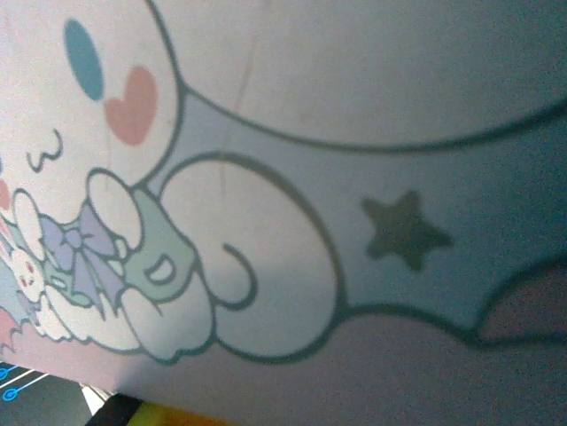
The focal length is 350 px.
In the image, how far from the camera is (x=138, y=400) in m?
0.06

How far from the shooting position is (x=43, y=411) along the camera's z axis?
1.813 ft
